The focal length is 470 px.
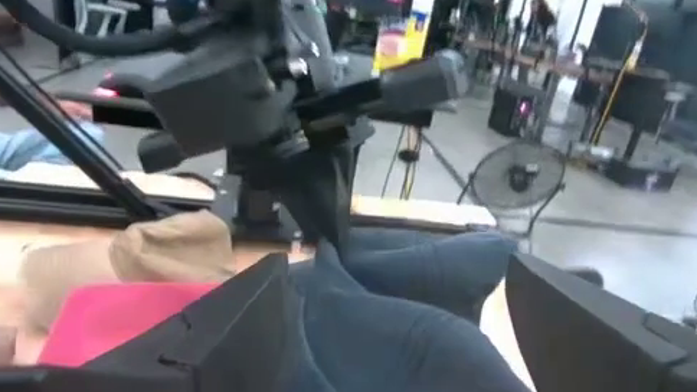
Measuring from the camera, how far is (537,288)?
0.089 m

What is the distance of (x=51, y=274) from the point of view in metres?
0.434

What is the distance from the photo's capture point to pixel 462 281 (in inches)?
10.28

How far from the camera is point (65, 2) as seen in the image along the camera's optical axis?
4.091 meters

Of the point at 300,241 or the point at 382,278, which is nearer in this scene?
the point at 382,278

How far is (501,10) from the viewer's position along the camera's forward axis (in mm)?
4626

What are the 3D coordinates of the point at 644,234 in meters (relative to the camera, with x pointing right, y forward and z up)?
(1.984, 3.046, -0.255)

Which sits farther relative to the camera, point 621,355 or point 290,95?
point 290,95

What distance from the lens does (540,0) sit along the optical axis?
449.3 centimetres

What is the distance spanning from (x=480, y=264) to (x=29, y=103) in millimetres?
533

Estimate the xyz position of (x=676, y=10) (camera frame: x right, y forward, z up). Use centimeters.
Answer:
(282.6, 389.2, 159.4)

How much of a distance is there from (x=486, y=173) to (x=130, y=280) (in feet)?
8.512

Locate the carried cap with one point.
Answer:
(390, 320)

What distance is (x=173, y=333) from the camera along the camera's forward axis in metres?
0.067

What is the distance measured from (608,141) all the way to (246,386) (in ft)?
15.547

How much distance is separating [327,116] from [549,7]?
196.69 inches

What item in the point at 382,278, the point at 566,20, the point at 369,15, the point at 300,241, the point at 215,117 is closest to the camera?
the point at 215,117

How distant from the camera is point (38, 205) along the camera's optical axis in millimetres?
592
